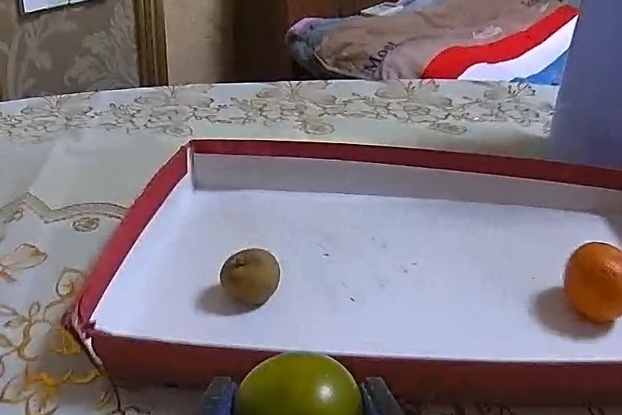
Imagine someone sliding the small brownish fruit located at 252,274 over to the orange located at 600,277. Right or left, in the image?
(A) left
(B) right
B
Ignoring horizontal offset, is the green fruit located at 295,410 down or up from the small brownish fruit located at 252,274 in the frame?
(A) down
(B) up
A
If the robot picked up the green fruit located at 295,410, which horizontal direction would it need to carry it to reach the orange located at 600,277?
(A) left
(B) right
B
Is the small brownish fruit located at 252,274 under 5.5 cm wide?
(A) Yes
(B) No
A
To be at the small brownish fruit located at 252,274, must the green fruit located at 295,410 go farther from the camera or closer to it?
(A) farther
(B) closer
A
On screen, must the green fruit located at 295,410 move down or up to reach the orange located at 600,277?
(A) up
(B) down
A
